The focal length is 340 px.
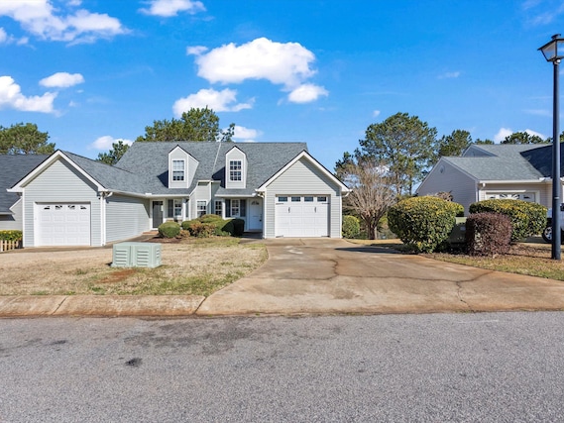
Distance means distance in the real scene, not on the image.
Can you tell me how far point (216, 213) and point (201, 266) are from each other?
14686mm

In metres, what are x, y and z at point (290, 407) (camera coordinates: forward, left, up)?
(3.01, -0.08, -1.73)

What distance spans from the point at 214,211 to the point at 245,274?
52.9 ft

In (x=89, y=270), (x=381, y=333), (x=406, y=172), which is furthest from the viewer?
(x=406, y=172)

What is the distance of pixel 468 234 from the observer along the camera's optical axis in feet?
36.1

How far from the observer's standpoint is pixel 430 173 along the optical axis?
86.7 ft

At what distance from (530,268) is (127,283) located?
9.84 m

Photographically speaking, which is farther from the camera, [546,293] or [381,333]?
[546,293]

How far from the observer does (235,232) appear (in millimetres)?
20634

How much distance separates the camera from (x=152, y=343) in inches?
182

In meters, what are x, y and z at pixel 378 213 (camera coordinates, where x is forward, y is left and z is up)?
(22.28, -6.35, -0.13)

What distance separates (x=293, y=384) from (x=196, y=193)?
21665 mm

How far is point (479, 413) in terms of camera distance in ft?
9.31

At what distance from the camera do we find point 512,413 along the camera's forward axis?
283 cm

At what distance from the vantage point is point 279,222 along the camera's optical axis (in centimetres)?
1906

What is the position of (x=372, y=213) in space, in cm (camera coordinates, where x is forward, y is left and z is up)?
(2233, -596, -13)

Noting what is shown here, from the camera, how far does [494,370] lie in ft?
11.9

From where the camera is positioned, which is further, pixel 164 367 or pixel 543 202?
pixel 543 202

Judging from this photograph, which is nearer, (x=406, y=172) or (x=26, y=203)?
(x=26, y=203)

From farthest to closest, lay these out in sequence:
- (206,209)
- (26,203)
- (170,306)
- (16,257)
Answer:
(206,209) → (26,203) → (16,257) → (170,306)

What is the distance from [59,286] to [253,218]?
16641mm

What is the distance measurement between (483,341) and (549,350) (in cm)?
71

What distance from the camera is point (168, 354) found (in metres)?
4.26
